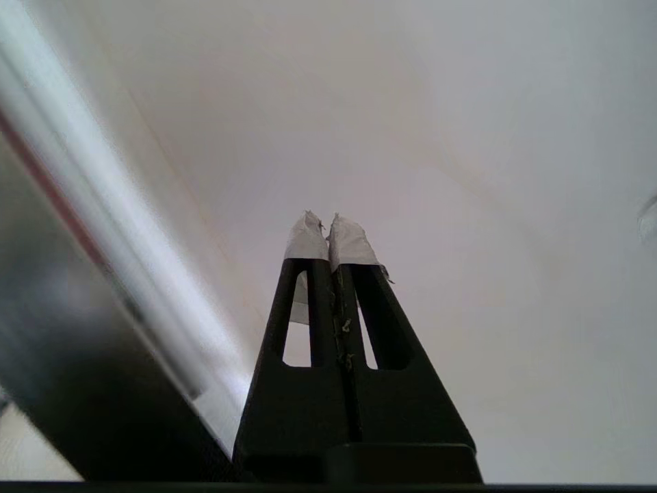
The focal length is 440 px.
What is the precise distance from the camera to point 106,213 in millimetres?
576

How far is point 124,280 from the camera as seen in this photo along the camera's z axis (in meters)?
0.61

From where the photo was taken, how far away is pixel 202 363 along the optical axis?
0.68 meters

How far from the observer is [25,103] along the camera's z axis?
0.52 meters

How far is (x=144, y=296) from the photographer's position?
2.053 ft

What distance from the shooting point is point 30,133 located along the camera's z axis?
521 millimetres

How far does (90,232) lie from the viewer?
0.58 meters

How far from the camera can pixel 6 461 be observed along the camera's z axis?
0.55 meters

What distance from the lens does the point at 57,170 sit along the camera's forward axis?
546 millimetres
